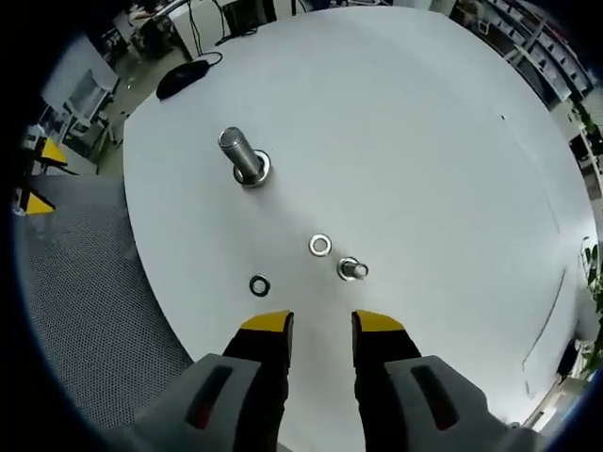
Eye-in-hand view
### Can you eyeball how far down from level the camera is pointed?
approx. 78°

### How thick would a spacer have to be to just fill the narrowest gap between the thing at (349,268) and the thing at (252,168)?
approx. 9.4 cm

